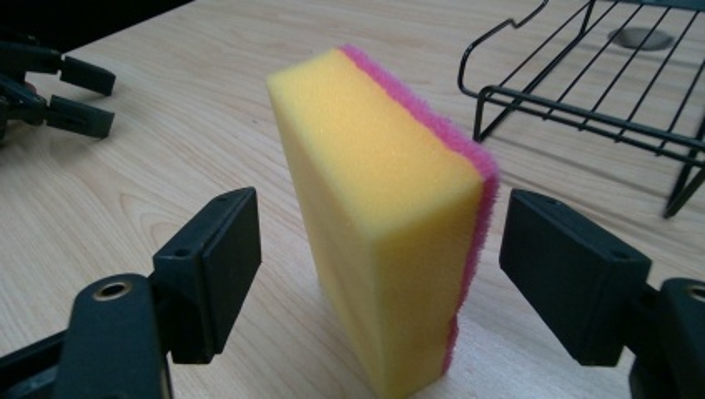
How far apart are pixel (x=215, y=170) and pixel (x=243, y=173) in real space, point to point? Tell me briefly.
Looks like 2.2 centimeters.

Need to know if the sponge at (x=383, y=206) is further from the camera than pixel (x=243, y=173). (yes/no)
no

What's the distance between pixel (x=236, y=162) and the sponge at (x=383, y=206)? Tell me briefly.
Just about 20.8 centimeters.

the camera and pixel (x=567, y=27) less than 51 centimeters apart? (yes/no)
yes

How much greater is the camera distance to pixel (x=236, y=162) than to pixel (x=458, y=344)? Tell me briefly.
About 10.3 centimeters further away.

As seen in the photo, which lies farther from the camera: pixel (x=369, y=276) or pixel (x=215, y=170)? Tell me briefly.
Pixel (x=215, y=170), by depth.

